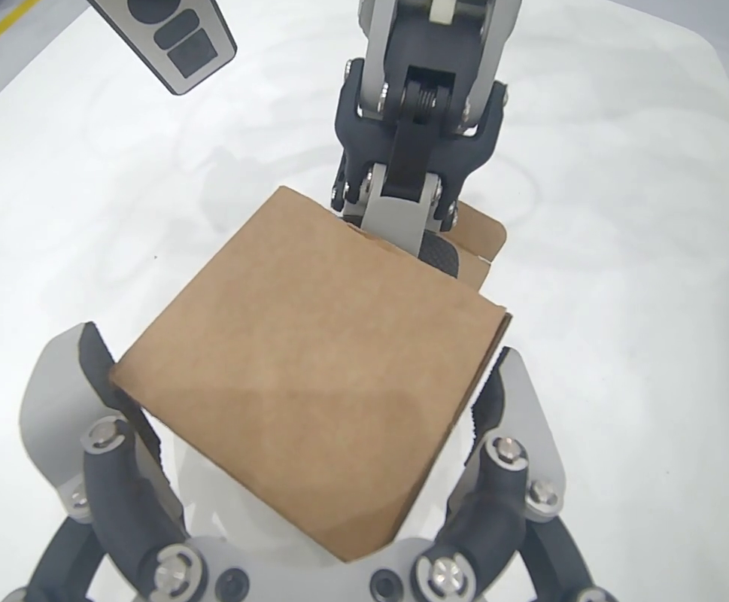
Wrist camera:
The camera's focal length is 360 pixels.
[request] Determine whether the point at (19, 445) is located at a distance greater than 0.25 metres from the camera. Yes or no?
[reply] No.
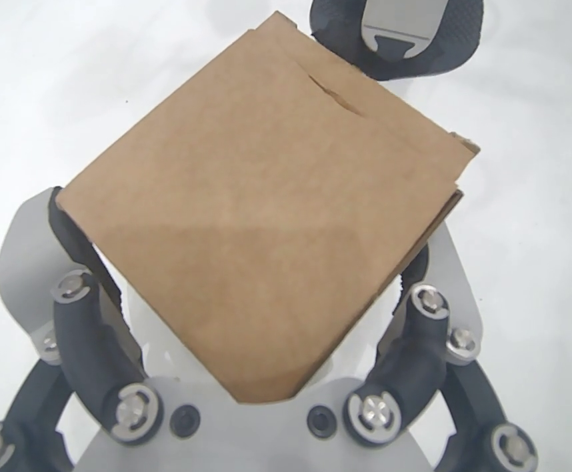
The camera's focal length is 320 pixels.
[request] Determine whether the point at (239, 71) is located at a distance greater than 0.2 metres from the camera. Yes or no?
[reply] No.
